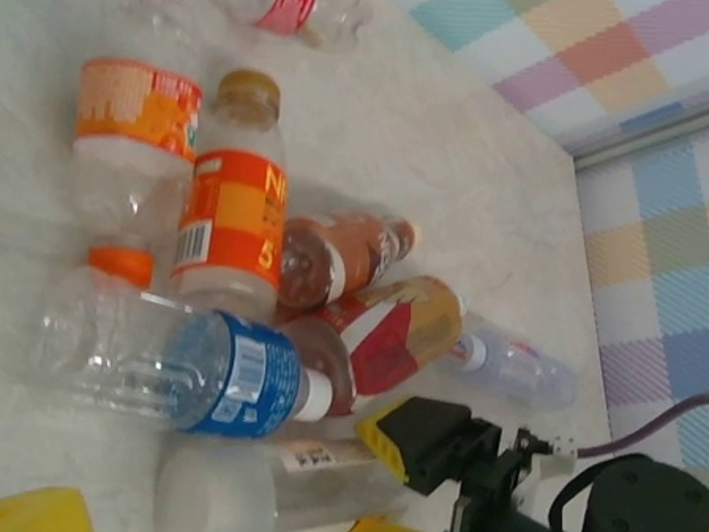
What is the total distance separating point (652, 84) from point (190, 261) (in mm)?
710

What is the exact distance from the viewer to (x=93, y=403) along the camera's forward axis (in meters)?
0.31

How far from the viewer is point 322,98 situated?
510mm

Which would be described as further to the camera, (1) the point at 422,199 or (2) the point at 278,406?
(1) the point at 422,199

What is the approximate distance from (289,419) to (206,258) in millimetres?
129

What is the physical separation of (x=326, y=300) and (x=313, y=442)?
8.4 centimetres

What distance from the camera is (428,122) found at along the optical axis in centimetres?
63.1

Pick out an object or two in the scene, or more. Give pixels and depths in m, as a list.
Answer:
- blue-label bottle (223,373): 0.301 m
- orange-label bottle (223,212): 0.336 m

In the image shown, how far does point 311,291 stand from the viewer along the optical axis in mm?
381

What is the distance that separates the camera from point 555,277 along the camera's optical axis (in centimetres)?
78.4

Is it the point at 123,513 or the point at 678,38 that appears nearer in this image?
the point at 123,513

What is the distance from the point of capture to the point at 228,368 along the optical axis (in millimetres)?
301

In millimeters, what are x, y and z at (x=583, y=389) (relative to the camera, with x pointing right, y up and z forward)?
(293, -157, 769)

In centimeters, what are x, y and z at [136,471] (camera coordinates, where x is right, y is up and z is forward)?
(-11.1, -10.5, 31.9)

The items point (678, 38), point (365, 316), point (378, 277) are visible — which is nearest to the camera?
point (365, 316)

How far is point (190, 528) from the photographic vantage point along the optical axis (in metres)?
0.29

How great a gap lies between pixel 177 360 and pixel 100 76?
5.74 inches

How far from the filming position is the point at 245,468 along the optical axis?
0.31m
